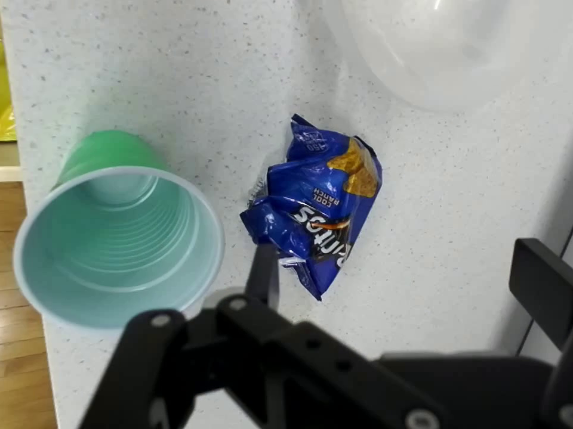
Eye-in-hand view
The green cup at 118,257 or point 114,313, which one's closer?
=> Point 114,313 is closer to the camera.
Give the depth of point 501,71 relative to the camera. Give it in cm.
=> Its depth is about 38.5 centimeters.
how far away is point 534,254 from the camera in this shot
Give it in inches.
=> About 5.5 inches.
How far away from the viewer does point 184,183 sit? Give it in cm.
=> 20.3 centimeters or so.
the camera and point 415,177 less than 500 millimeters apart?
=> Yes.
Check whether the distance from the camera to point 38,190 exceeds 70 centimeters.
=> No.
